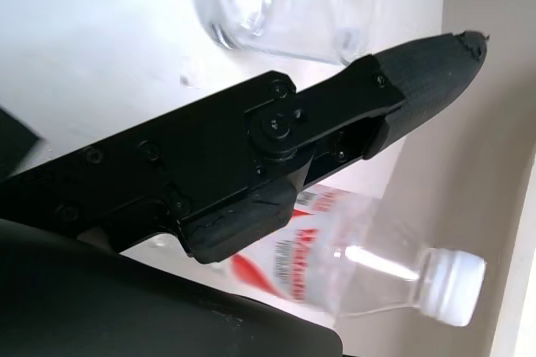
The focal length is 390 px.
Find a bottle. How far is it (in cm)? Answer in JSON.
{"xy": [344, 259], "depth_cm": 16.7}
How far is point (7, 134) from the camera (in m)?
0.144
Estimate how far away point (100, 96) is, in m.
0.172
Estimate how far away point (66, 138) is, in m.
0.164
